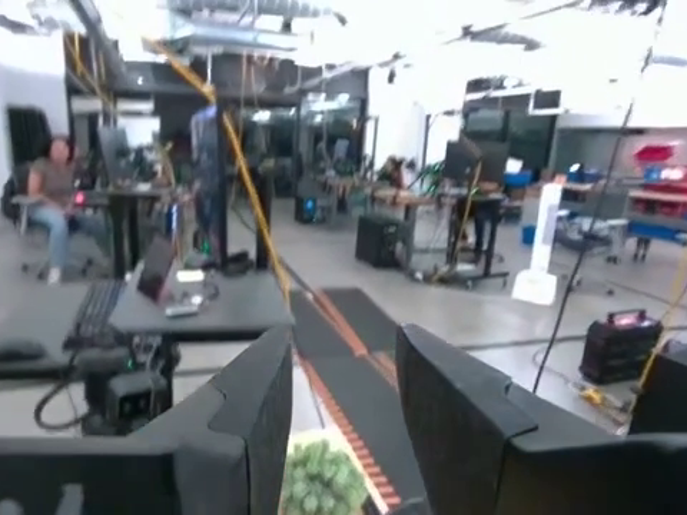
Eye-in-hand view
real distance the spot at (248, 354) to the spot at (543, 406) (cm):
5
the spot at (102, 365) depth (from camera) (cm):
56
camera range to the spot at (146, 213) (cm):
390
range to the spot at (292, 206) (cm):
649
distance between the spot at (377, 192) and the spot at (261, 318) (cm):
451
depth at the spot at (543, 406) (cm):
7
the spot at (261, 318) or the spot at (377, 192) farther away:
spot at (377, 192)
